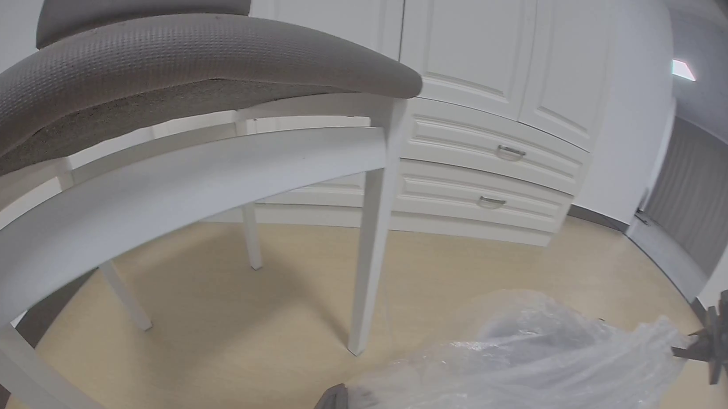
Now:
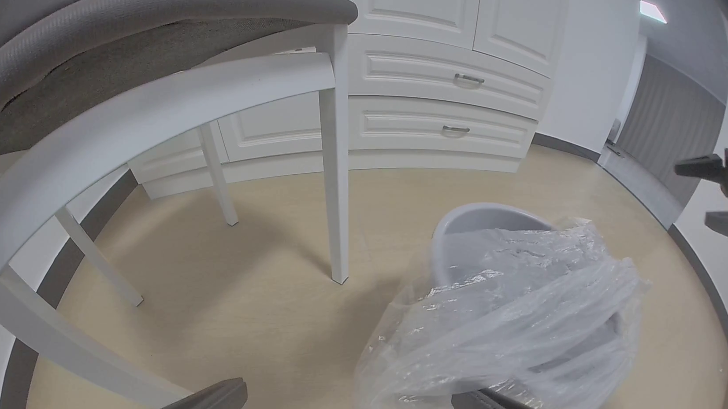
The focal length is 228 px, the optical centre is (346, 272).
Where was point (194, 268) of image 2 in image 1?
[209, 306]
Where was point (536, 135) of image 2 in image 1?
[570, 208]
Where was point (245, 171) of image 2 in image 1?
[278, 214]
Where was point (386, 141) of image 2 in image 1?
[421, 206]
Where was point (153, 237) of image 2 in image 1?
[175, 262]
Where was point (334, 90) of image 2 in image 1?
[383, 170]
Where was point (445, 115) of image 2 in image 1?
[483, 185]
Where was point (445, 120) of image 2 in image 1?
[483, 190]
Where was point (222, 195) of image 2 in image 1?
[251, 238]
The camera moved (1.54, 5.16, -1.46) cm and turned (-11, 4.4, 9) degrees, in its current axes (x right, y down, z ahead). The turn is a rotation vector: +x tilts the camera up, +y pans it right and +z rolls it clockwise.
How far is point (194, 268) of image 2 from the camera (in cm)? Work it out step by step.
Same point in image 1: (209, 306)
Lens distortion: too large to triangulate
Depth ~ 49.5 cm
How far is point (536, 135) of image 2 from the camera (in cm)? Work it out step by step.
Same point in image 1: (570, 208)
Lens distortion: too large to triangulate
Depth ~ 118.9 cm
